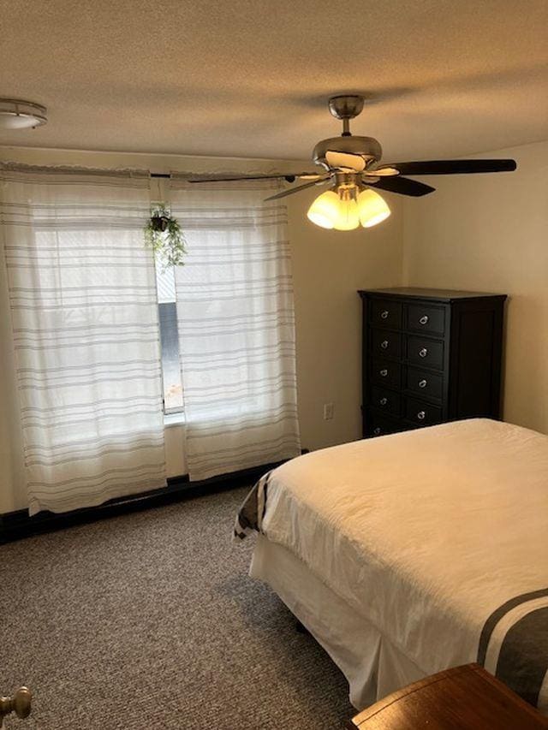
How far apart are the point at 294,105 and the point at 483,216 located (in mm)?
2063

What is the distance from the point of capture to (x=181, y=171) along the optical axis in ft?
11.9

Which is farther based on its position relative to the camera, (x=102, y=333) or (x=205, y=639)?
(x=102, y=333)

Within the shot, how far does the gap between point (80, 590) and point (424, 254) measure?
11.0ft

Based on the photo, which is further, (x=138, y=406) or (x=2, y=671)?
(x=138, y=406)

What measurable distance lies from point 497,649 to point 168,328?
293 centimetres

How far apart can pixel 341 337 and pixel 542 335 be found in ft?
4.80

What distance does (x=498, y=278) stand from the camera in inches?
150

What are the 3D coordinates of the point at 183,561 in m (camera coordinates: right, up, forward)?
(-0.51, -1.10, 3.13)

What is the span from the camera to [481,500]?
2.10 meters

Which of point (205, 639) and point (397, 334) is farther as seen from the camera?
point (397, 334)

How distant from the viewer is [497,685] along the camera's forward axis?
3.94ft

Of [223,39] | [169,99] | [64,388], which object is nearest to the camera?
[223,39]

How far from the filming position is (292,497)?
235cm

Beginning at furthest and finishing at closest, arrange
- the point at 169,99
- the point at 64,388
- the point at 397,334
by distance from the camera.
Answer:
1. the point at 397,334
2. the point at 64,388
3. the point at 169,99

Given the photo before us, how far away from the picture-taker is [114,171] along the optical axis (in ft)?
11.2

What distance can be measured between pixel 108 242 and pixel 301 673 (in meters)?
2.60

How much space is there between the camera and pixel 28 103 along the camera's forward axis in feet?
7.20

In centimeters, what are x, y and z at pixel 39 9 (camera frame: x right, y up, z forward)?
(-57, 86, 136)

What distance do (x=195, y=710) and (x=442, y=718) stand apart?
1.31 m

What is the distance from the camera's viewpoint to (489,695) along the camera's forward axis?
117cm

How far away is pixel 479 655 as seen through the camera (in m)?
1.44

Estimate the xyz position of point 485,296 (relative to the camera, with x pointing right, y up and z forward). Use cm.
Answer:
(139, 45, 366)
